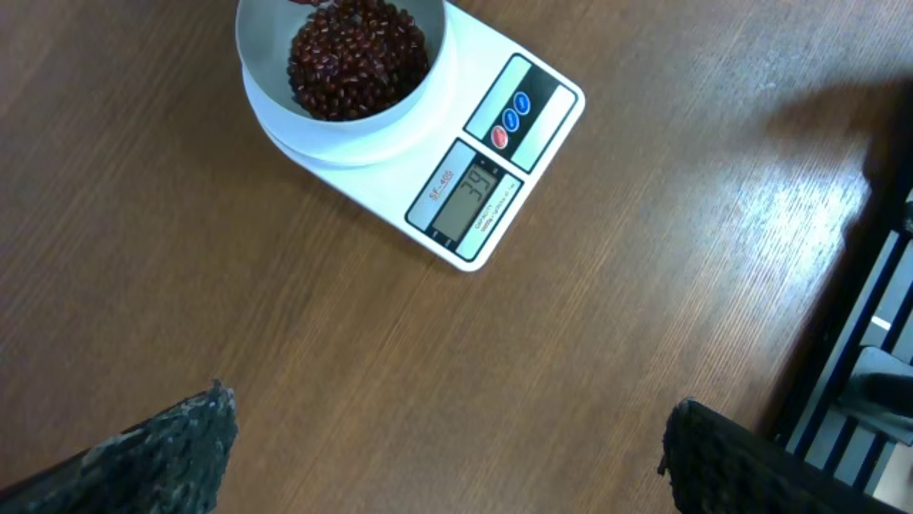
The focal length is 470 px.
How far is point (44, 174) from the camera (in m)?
0.343
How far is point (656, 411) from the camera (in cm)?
31.6
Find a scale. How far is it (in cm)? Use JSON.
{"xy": [477, 137], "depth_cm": 31.7}
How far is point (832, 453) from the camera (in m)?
0.295
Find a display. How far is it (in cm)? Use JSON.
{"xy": [477, 184], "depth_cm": 31.6}
